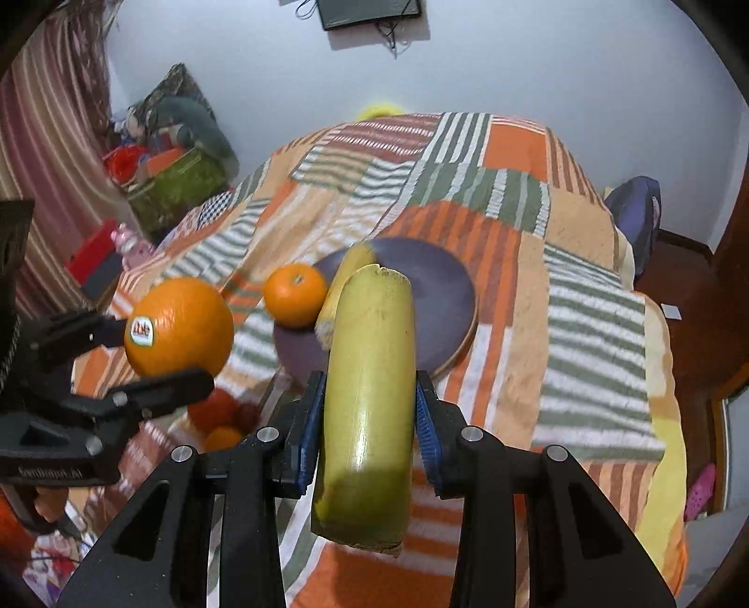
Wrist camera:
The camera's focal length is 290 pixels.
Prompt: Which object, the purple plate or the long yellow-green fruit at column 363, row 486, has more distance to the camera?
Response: The purple plate

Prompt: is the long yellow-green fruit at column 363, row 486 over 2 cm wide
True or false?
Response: True

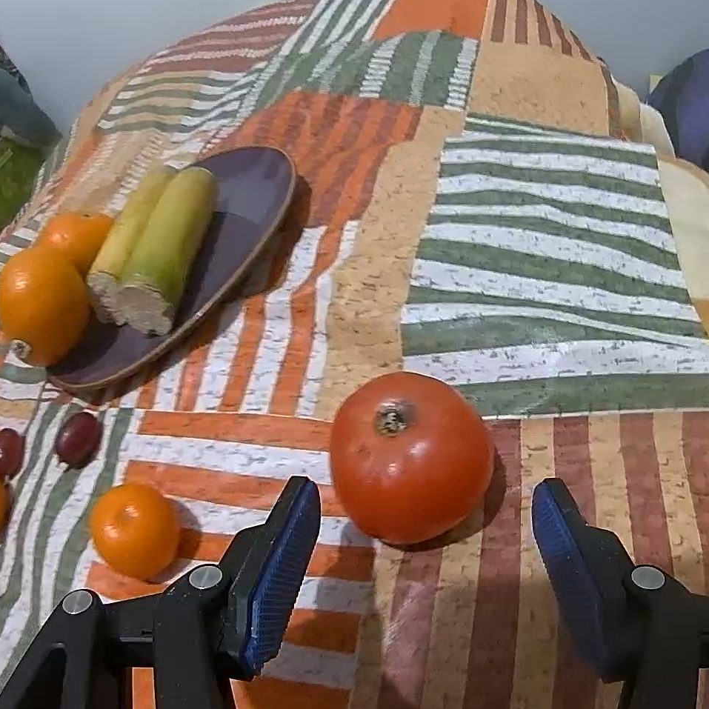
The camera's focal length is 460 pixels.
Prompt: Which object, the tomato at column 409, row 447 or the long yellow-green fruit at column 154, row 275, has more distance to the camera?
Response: The long yellow-green fruit

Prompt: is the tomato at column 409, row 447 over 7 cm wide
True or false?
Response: False

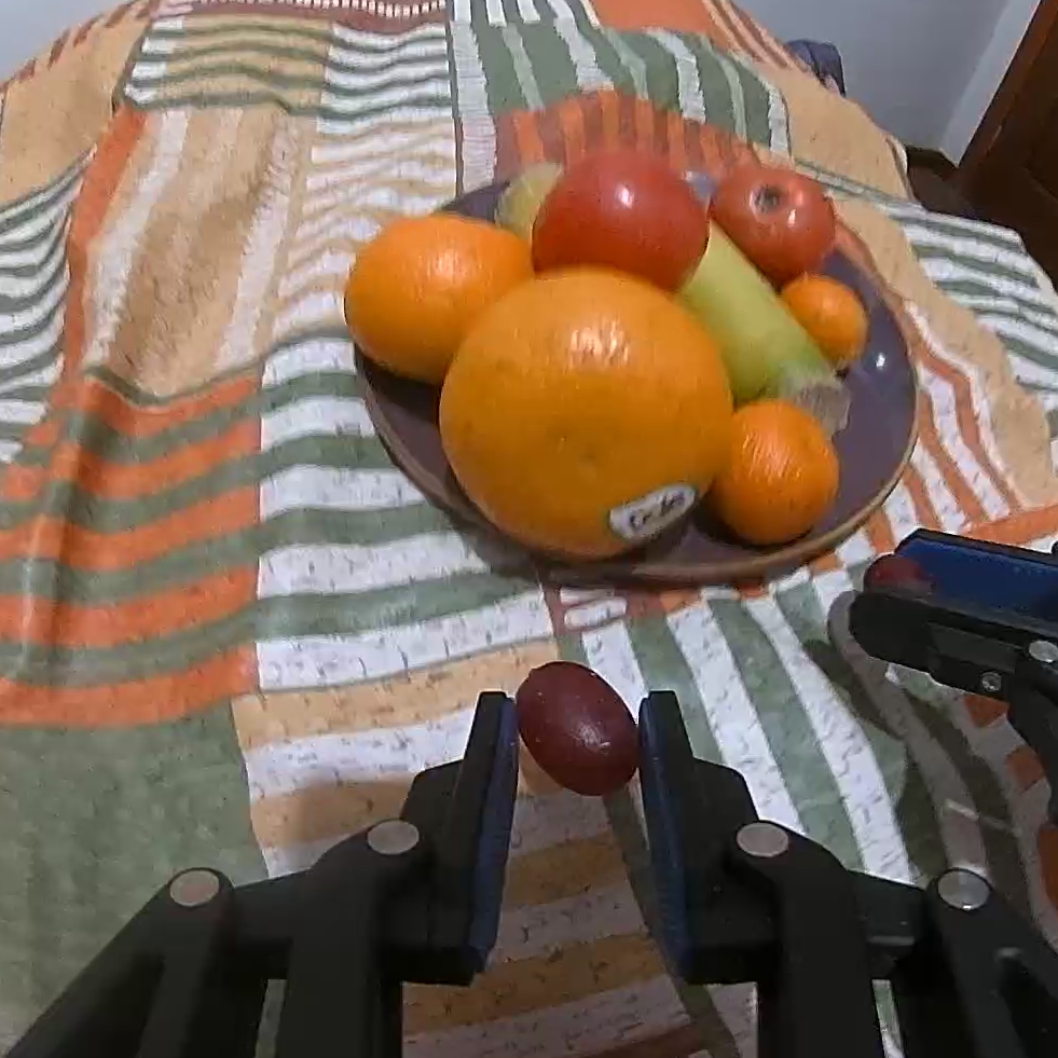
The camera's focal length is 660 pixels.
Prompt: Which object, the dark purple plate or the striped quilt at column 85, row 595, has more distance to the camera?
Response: The dark purple plate

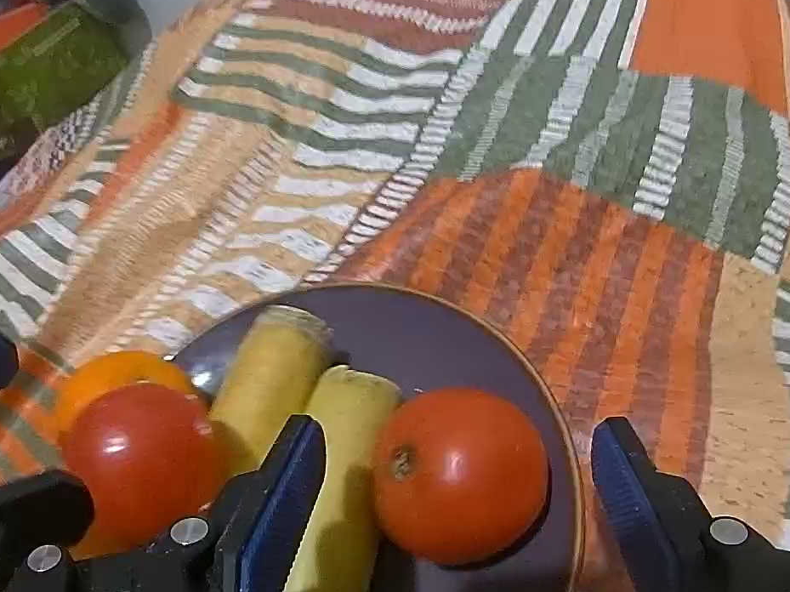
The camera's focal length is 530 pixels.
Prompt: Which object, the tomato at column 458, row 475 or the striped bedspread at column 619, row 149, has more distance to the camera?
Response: The striped bedspread

